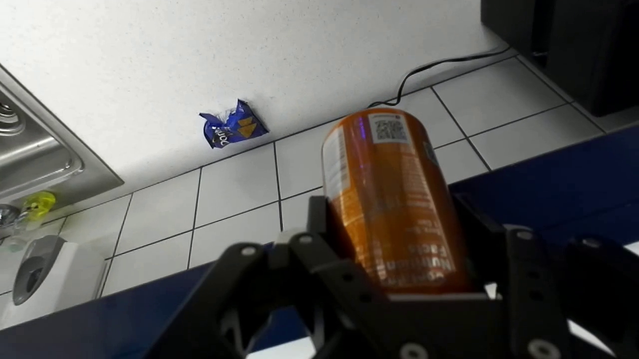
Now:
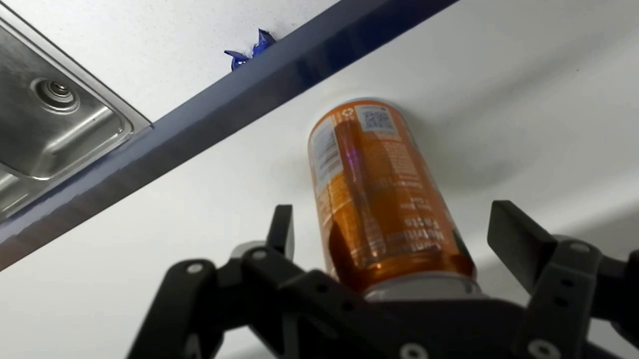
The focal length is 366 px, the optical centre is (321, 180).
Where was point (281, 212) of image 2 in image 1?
on the gripper
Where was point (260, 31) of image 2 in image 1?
[239, 101]
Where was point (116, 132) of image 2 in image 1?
[62, 167]
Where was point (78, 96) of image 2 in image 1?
[24, 120]
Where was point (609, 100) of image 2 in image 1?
hidden
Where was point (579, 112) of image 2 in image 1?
hidden
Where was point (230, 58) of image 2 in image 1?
[204, 120]
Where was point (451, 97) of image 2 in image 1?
hidden
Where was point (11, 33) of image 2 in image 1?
out of view
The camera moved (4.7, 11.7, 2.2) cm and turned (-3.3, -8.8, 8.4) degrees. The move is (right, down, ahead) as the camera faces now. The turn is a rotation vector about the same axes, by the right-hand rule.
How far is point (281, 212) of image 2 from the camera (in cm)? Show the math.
Match in image 1: it moves with the camera, so can't triangulate
Depth ≈ 14.7 cm
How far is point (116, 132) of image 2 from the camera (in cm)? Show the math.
Match in image 1: (62, 167)
Lens distortion: small
Without the rotation = (62, 167) rotated by (3.3, 8.8, -8.4) degrees = (138, 179)
Parallax in y = 179 − 132 = 47 px
Pixels from centre = 179 − 180 = -1 px
Depth = (focal length × move down − pixels from centre × move ahead) ÷ parallax = (366 × 11.7 − (-1) × 2.2) ÷ 47 = (4282.2 − (-2.2)) ÷ 47 = 4284.4 ÷ 47 = 91.2 cm
